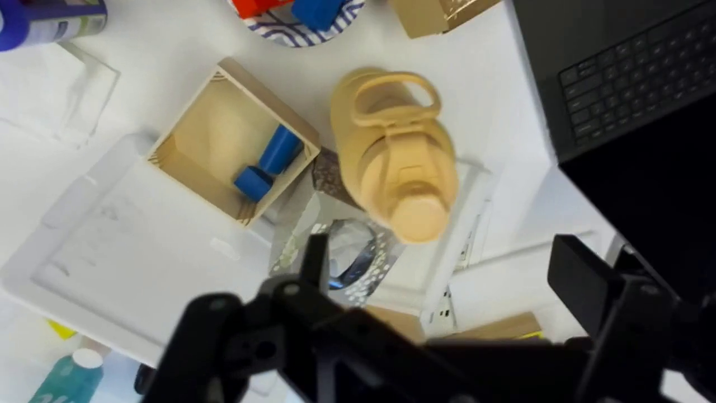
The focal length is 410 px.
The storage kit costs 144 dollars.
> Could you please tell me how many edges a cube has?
A cube has twelve edges.
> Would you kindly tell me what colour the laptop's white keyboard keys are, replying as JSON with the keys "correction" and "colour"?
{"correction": "The laptop's keys are not white.", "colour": "black"}
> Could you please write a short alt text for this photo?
A robot gripper hovers over a cluttered white table with a bottle, an open box and a laptop.
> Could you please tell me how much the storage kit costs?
144 dollars
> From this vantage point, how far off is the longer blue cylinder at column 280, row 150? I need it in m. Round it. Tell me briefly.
Roughly 0.48m from the viewpoint.
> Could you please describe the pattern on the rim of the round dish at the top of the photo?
Blue and white stripes
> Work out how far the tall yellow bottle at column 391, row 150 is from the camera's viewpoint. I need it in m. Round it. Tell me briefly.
Close to 0.28m.
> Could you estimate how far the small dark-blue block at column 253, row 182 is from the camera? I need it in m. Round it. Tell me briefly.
The depth is 0.50m.
